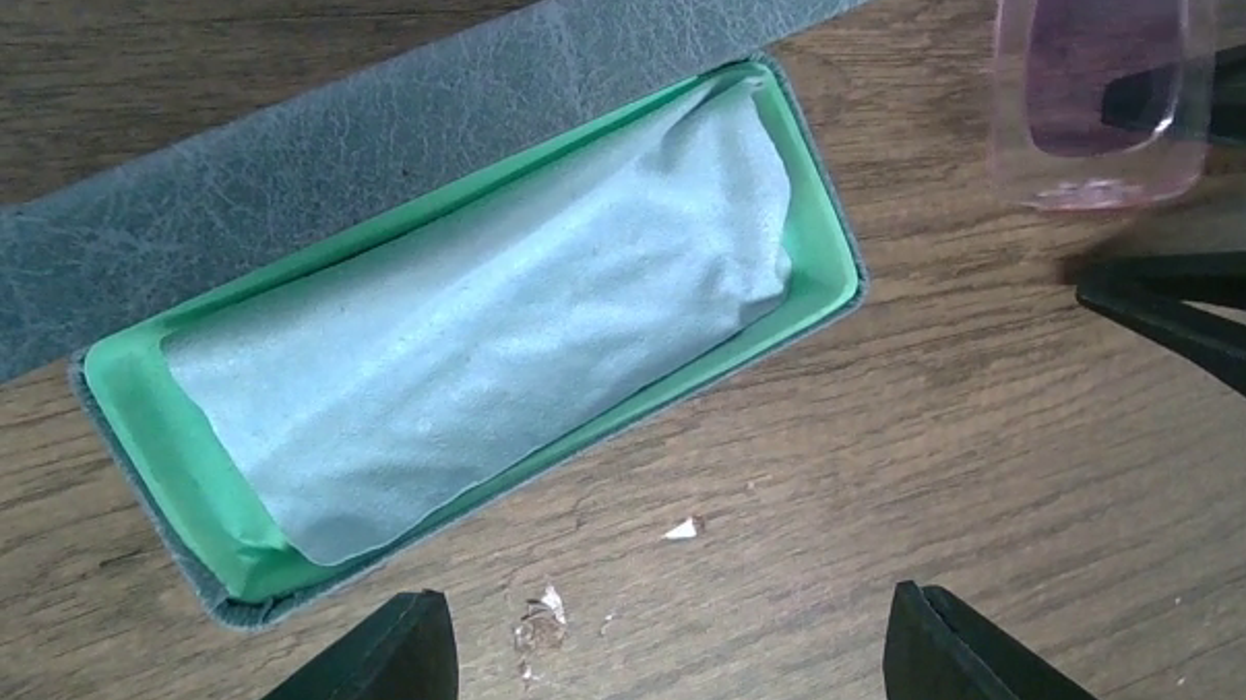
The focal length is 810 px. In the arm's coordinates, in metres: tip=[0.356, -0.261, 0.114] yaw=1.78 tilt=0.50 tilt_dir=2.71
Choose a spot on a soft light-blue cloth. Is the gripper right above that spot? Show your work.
Soft light-blue cloth: pixel (385, 380)
Where the gripper would land: (548, 485)
Gap right in the image ≈ -0.034 m
Gap up in the image ≈ 0.024 m
Image right, in the arm's axes = (cos(yaw), sin(yaw)) = (cos(1.78), sin(1.78)) = (-0.208, 0.978)
Image up, in the arm's axes = (-sin(yaw), cos(yaw)) = (-0.978, -0.208)
Move = gap right × image right + gap up × image up = -0.034 × (-0.208, 0.978) + 0.024 × (-0.978, -0.208) = (-0.016, -0.038) m
Target = tip + move = (0.356, -0.261) + (-0.016, -0.038) = (0.340, -0.299) m
Length of the move = √((-0.016)² + (-0.038)²) = 0.041 m
Lined up (within 0.02 m)? 0.041 ≥ 0.02, so no
